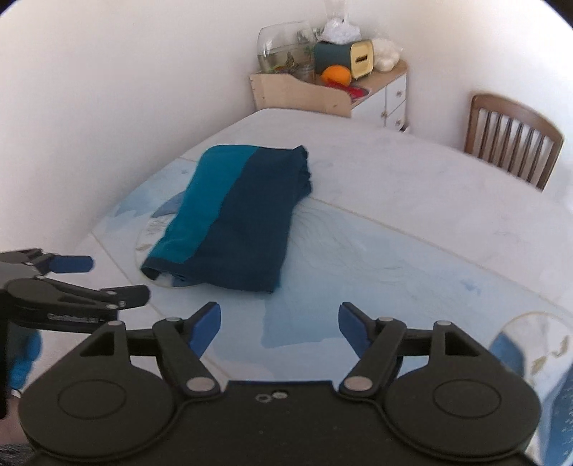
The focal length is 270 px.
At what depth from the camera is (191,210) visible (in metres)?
0.408

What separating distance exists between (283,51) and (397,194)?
0.563m

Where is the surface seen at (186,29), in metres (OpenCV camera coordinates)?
(-0.241, -0.536, 0.458)

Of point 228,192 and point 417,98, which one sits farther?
point 417,98

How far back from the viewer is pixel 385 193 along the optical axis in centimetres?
40.7

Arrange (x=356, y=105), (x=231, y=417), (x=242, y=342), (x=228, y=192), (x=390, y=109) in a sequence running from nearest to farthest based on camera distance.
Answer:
(x=231, y=417) < (x=242, y=342) < (x=228, y=192) < (x=356, y=105) < (x=390, y=109)

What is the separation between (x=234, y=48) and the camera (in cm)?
58.2

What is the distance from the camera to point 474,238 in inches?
12.67

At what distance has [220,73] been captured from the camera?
0.603 metres

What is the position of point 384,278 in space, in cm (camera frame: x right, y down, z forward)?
(12.3, 3.8, 31.1)

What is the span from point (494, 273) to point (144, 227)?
0.579m

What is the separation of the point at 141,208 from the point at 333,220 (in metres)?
0.382

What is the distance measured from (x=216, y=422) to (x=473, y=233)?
0.414 metres

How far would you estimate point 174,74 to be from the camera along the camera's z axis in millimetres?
519

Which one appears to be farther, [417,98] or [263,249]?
[417,98]

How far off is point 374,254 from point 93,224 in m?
0.628

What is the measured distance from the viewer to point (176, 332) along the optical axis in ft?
0.268

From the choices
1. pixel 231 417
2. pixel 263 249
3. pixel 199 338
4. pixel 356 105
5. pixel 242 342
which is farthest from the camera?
pixel 356 105

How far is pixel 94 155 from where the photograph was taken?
0.474m

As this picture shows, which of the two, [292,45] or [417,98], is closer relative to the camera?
[292,45]

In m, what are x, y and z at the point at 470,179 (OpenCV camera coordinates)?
(0.349, -0.128, 0.400)

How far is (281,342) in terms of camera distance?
0.929 ft

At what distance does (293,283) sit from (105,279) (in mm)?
324
